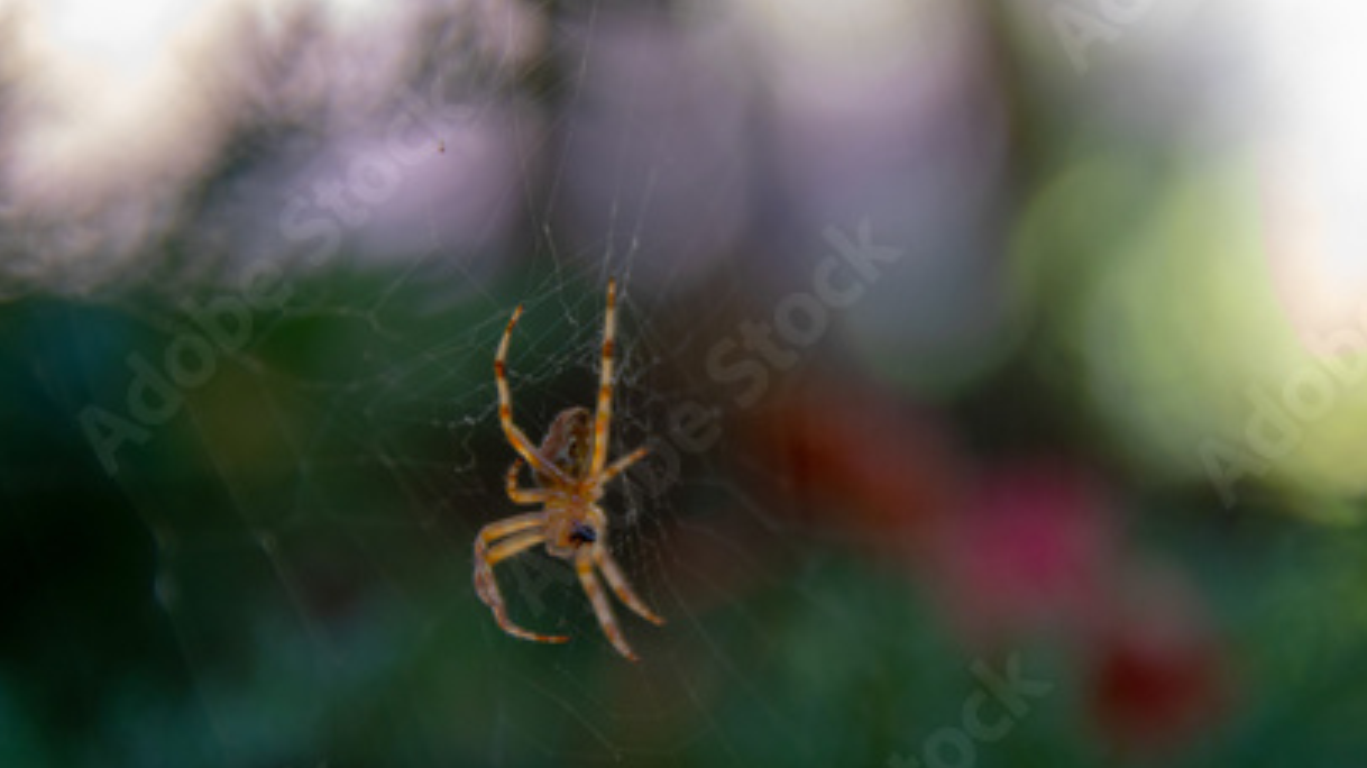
Measured point to point, the spider at pixel (560, 500) and pixel (1190, 288) are 7.4cm apart.
The z-distance from the camera to the spider at pixel (560, 500) is 15.2cm.
From the viewpoint of this photo, pixel (112, 682) is 9.0cm away.
The distance between the lens and pixel (1190, 288) is 8.8cm.
Pixel (1062, 399) lies at roughly 9.0cm from the camera.
From the lens, pixel (779, 378) is about 9.7cm away.
